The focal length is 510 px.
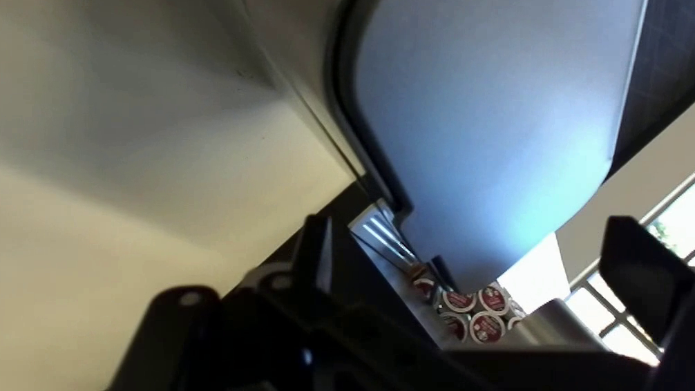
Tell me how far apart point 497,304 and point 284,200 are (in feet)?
1.358

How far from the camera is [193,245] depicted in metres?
0.457

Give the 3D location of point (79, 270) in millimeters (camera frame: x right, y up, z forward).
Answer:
(-206, -57, 402)

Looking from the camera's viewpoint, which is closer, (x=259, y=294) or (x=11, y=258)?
(x=259, y=294)

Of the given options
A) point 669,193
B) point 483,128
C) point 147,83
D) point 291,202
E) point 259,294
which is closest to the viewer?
point 259,294

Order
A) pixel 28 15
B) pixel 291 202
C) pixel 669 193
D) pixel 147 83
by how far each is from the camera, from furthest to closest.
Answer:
pixel 669 193 → pixel 291 202 → pixel 147 83 → pixel 28 15

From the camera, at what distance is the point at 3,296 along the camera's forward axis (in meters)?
0.379

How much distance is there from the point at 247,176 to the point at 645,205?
4006 mm

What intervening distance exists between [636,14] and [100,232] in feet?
1.204

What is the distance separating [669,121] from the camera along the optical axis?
377.6 centimetres

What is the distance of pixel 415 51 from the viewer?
0.437 feet

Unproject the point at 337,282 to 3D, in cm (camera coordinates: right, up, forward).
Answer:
(-0.9, -8.5, 50.2)

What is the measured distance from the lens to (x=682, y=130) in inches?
145.86

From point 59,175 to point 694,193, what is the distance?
14.272ft

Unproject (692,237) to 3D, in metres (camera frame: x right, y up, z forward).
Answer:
(2.524, -0.306, 3.616)

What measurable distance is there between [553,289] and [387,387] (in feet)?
4.759

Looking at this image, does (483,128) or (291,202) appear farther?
(291,202)

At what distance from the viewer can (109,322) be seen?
1.530 ft

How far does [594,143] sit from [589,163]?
0.018 m

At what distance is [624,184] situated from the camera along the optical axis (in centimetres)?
380.4

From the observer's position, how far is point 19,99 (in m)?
0.285

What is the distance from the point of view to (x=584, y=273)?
12.406 ft

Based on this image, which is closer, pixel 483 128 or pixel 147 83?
pixel 483 128
